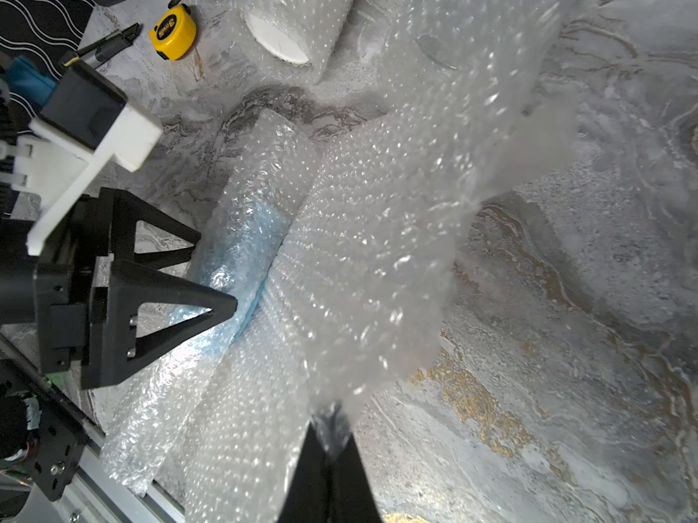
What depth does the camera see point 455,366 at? Around 0.230 m
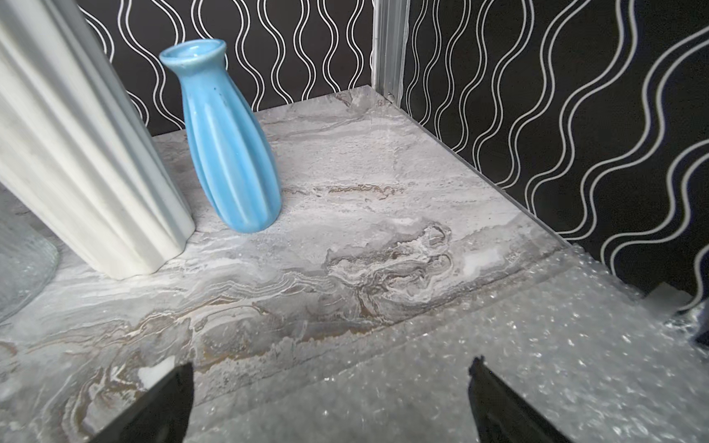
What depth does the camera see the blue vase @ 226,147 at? Around 0.176 m
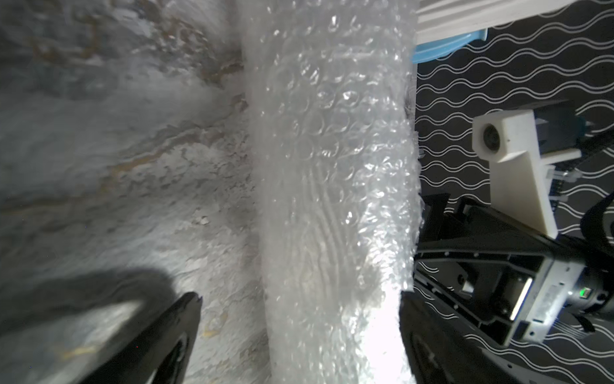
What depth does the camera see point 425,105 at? Around 0.640 m
